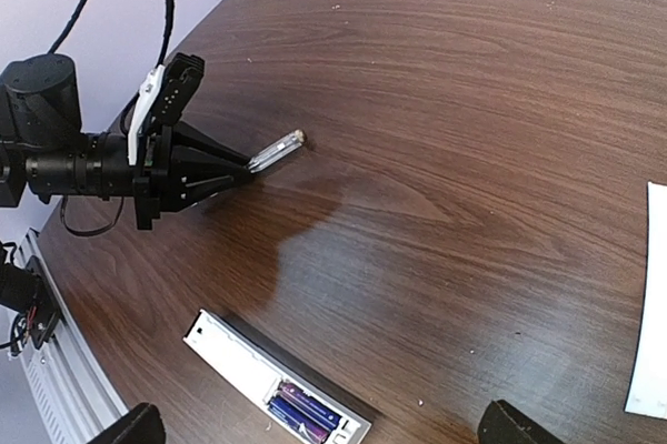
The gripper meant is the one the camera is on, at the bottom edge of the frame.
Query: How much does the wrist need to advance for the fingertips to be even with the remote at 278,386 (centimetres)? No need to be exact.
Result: Around 10 centimetres forward.
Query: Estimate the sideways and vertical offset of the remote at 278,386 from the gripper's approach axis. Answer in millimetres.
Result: The gripper should go 26 millimetres to the left and 91 millimetres down.
